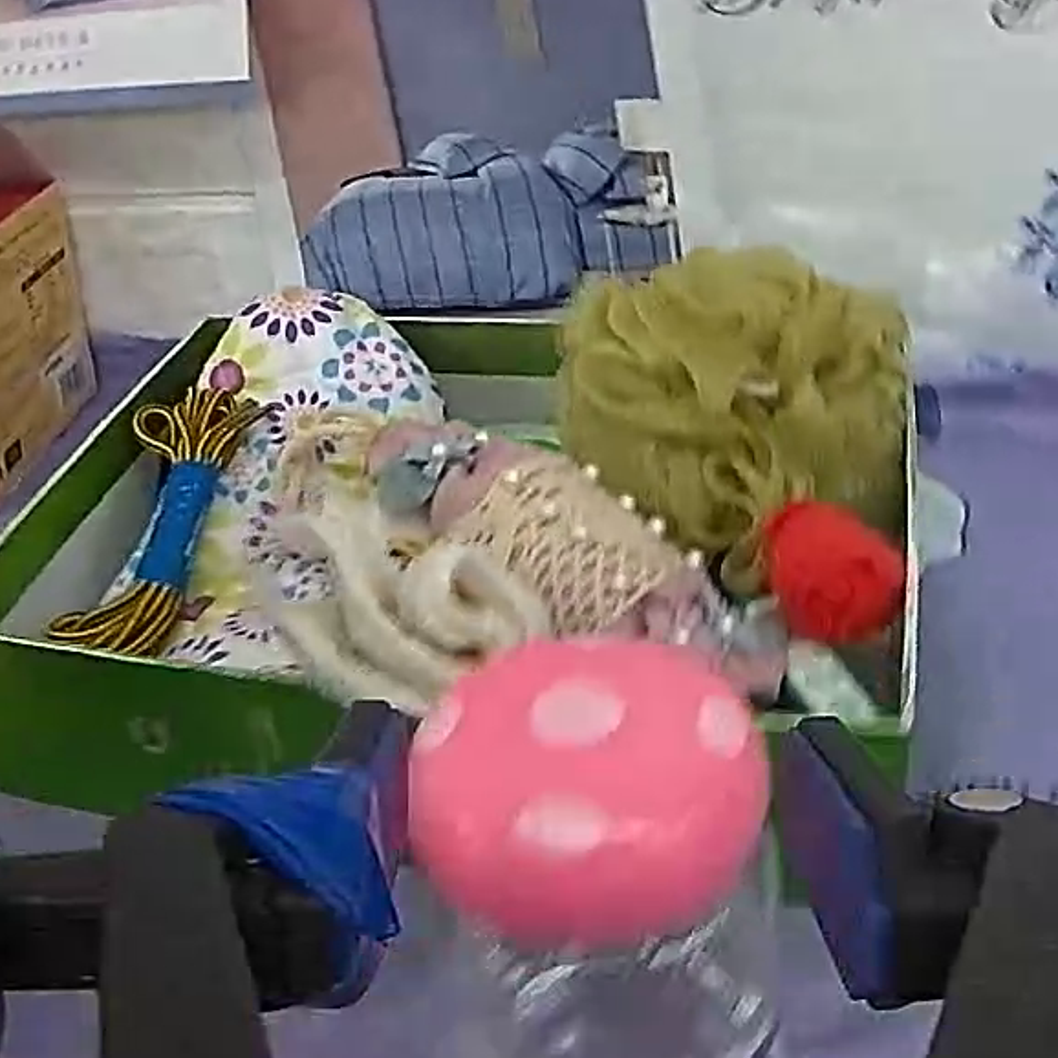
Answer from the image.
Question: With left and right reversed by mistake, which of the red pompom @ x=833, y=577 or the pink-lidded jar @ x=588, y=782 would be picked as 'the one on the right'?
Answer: the pink-lidded jar

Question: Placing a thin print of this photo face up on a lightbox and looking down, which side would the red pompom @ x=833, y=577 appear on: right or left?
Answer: right

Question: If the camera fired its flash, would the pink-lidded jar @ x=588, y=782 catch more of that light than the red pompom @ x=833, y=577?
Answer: yes

